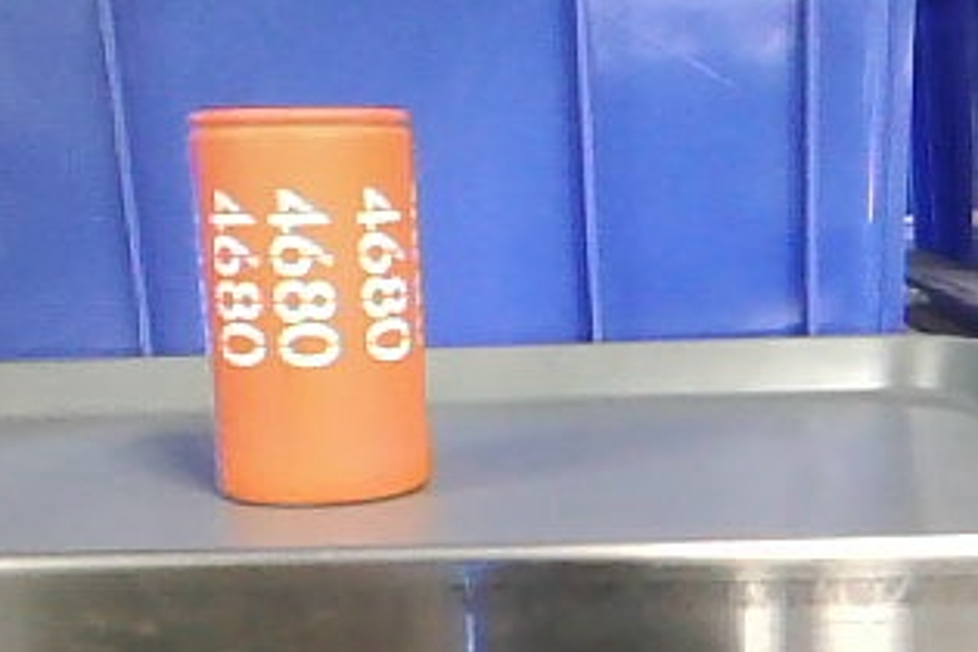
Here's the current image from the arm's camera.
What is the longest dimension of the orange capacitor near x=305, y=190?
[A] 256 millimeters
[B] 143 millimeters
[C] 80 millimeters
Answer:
C
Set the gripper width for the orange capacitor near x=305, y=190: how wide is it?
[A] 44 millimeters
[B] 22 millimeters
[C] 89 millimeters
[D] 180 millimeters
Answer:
A
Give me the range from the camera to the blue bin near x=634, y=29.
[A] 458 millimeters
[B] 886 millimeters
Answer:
A
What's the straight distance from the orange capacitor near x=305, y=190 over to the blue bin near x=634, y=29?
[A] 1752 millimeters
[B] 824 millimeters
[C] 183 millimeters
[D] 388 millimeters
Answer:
C
